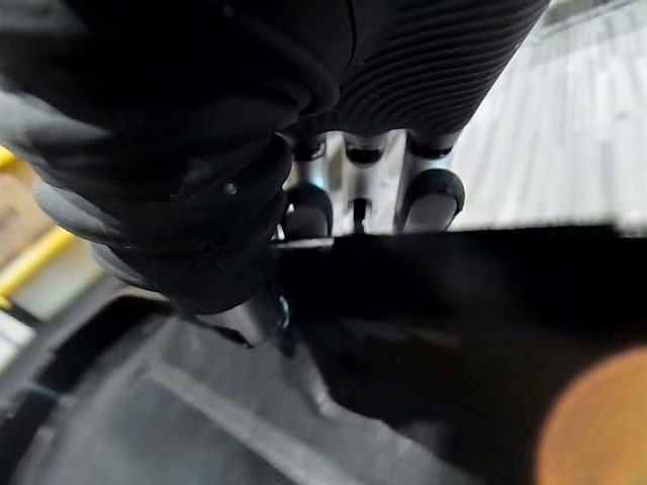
Q: Say the depth of pixel (332, 361).
A: About 10.5cm
Q: If you stretched a string from pixel (364, 406) straight to pixel (528, 401), how long would it be?
A: About 5.0cm
Q: Need depth of pixel (441, 409) from the camera.
A: About 9.5cm
Q: What's the 3D distance pixel (417, 391) to pixel (229, 193)?
A: About 7.7cm
Q: how far away is pixel (441, 409) from pixel (214, 300)
A: About 7.6cm
